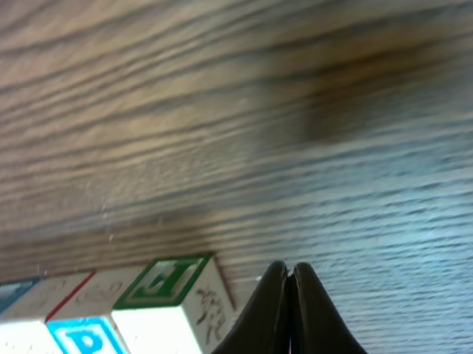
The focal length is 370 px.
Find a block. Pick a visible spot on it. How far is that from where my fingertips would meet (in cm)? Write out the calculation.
Where the fingertips would meet: at (287, 282), depth ≈ 9.5 cm
Block: at (173, 309), depth ≈ 12.3 cm
Forward = object depth - fingertip depth = 12.3 - 9.5 = 2.8 cm
Right of the fingertips ≈ -3.8 cm
Down from the fingertips ≈ 2.0 cm
Distance = √(forward² + right² + down²) = √(2.8² + (-3.8)² + 2.0²) = 5.1 cm
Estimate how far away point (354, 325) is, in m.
0.147
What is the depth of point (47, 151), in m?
0.148
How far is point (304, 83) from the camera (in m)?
0.118
